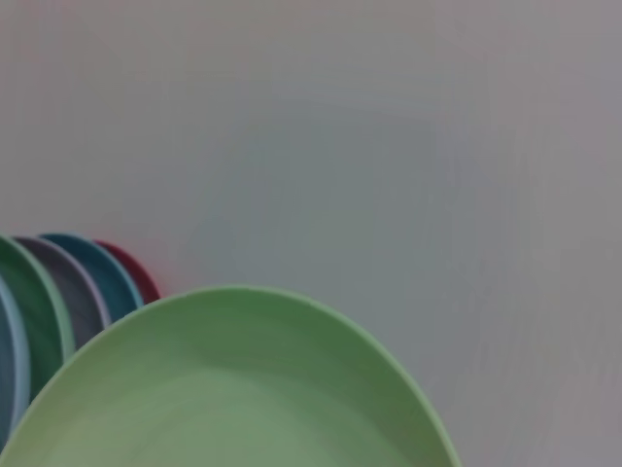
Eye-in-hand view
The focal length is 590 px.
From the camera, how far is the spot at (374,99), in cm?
roughly 40.7 centimeters
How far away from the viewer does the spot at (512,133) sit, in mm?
roughly 362 millimeters
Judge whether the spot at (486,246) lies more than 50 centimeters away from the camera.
nope
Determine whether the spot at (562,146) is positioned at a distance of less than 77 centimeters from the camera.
yep
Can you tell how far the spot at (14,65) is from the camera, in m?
roughly 0.558 meters
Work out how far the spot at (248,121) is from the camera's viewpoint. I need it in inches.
roughly 17.9 inches
